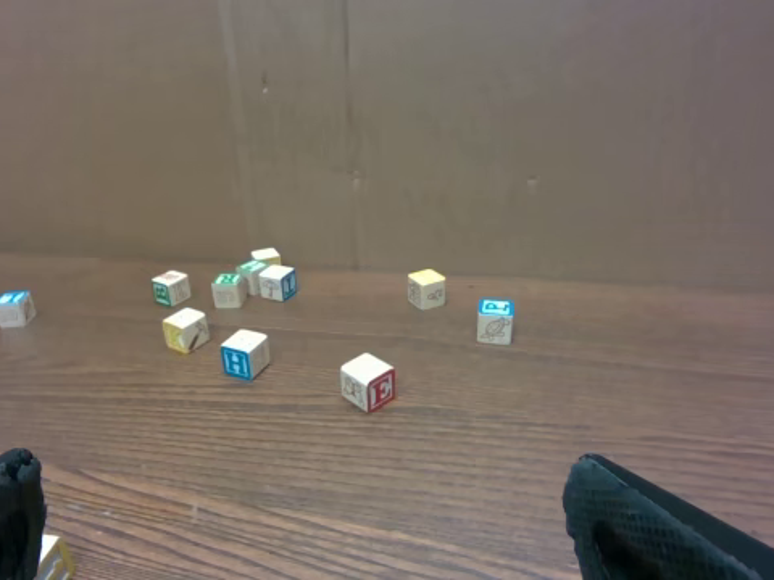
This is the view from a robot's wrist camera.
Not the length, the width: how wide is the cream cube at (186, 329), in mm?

42 mm

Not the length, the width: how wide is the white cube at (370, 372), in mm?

41 mm

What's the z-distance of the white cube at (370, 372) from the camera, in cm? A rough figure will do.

40 cm

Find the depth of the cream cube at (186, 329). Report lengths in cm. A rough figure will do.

50 cm

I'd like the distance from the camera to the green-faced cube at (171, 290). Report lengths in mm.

591 mm

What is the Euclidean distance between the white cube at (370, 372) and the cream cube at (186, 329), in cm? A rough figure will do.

19 cm

